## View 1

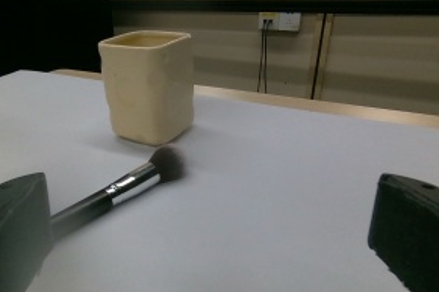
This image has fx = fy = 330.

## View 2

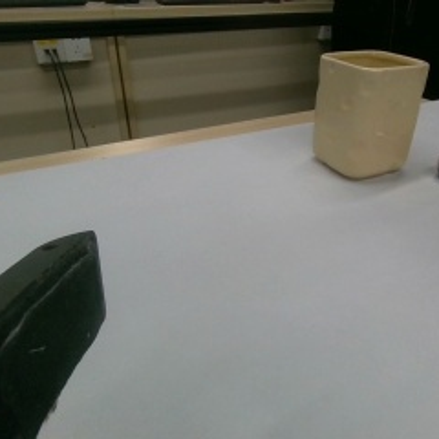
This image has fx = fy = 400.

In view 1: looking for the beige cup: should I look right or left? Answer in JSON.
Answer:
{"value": "left"}
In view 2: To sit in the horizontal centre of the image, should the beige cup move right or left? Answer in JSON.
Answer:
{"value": "left"}
